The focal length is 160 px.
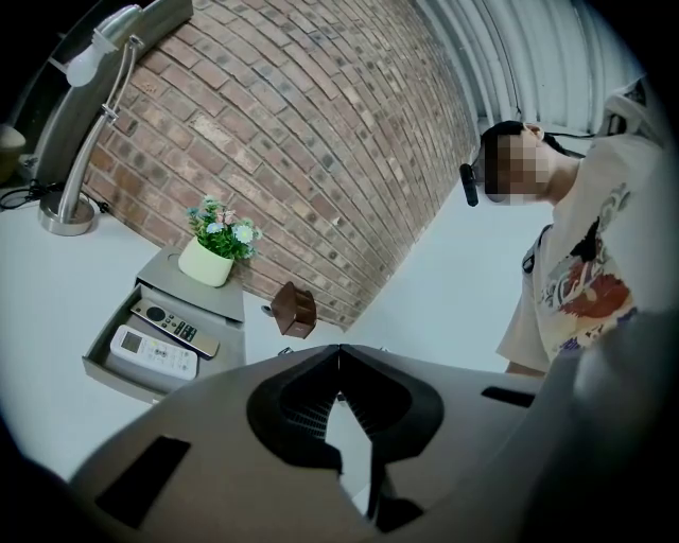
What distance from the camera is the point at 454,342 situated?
2.005ft

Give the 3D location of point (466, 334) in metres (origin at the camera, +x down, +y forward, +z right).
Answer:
(0.299, 0.594, 0.577)

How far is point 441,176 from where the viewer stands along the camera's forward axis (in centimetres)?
81.5

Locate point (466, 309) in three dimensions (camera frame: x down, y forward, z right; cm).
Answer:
(19.0, 64.2, 60.4)

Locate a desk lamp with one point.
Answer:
[79, 177]

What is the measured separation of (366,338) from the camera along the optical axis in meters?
0.864

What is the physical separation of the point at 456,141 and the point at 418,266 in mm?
928

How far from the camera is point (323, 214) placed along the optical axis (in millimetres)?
548

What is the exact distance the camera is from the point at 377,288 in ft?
3.024

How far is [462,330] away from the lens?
614 millimetres

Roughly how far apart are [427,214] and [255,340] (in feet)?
3.461

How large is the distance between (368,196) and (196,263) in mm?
615

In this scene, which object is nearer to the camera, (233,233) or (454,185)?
(233,233)

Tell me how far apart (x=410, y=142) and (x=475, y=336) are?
37.13 inches

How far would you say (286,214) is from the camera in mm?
482

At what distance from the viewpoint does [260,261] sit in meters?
0.499

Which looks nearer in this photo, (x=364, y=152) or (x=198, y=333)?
(x=198, y=333)

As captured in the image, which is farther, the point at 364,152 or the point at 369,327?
the point at 369,327
